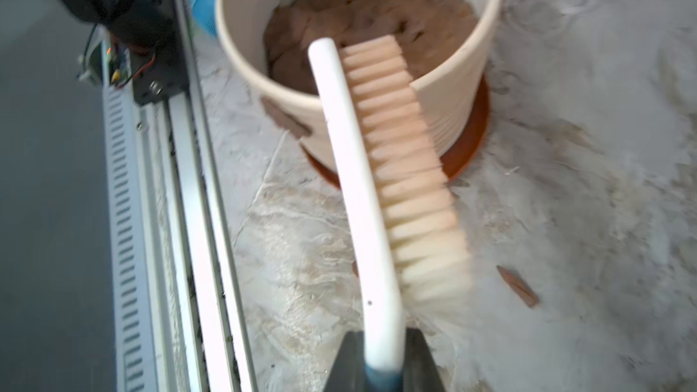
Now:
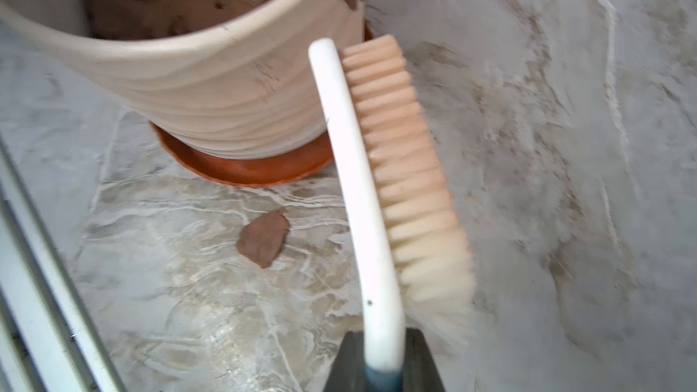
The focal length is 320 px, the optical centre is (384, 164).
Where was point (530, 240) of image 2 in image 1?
[642, 361]
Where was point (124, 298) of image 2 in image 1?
[262, 278]
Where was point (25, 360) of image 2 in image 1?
[192, 300]
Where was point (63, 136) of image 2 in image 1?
[246, 136]
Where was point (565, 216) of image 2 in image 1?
[693, 350]
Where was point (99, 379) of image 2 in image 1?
[234, 335]
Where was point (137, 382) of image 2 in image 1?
[259, 350]
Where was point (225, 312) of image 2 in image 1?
[333, 319]
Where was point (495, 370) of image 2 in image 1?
out of view
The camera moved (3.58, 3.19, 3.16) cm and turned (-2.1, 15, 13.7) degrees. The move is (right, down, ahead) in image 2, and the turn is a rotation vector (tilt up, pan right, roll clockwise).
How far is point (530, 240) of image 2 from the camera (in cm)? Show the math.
Same point in image 1: (642, 361)
Lens distortion: small, but non-square pixels can throw off triangulation
Depth by eye ≈ 29.3 cm
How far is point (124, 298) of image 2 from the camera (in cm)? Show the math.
Same point in image 1: (262, 278)
Lens distortion: small, but non-square pixels can throw off triangulation
Depth by eye ≈ 26.1 cm
